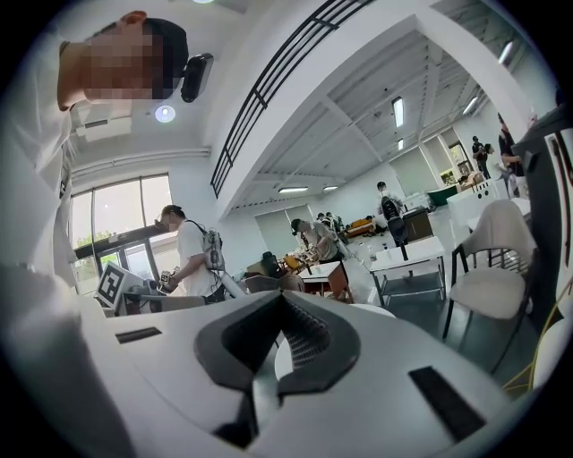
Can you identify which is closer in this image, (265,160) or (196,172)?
(265,160)

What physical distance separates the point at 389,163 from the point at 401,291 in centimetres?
546.6

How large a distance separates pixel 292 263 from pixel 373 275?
3.163 meters

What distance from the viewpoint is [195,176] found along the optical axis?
10.684ft

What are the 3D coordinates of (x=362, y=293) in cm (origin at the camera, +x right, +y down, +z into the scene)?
(125.6, 115.9, 188.6)

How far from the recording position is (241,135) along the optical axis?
87.86 inches

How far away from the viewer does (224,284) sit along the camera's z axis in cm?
111.8

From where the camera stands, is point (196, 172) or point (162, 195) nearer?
point (162, 195)

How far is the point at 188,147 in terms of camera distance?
2988 millimetres

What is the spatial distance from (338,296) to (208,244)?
1.697 m

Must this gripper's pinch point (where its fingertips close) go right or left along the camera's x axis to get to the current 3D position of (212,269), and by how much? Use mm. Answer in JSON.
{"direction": "left", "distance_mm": 665}

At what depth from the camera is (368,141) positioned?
9.132 ft

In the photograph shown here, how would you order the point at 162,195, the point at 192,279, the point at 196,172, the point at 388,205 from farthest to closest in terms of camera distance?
1. the point at 196,172
2. the point at 162,195
3. the point at 388,205
4. the point at 192,279

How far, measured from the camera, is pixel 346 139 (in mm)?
2591

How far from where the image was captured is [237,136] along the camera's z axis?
233.7 centimetres

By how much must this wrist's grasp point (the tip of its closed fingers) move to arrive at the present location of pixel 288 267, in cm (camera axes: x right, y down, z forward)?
(9.5, 131.3, 399.0)

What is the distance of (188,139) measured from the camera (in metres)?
2.789

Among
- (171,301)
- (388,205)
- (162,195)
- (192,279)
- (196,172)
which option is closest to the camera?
(171,301)

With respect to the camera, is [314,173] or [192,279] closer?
[192,279]

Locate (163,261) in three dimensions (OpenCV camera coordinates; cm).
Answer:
(-321.9, 99.9, 272.0)

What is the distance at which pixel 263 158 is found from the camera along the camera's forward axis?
194.7cm

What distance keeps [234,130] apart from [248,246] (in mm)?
2949

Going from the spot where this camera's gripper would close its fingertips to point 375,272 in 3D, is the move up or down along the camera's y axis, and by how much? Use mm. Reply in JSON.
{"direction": "down", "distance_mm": 424}

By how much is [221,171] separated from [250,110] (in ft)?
5.426

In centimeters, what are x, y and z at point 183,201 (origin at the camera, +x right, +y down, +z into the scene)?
(-261.3, -56.6, 292.7)

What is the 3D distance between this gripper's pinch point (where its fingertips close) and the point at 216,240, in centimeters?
132.7

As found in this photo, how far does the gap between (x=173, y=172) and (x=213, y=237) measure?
3272 mm
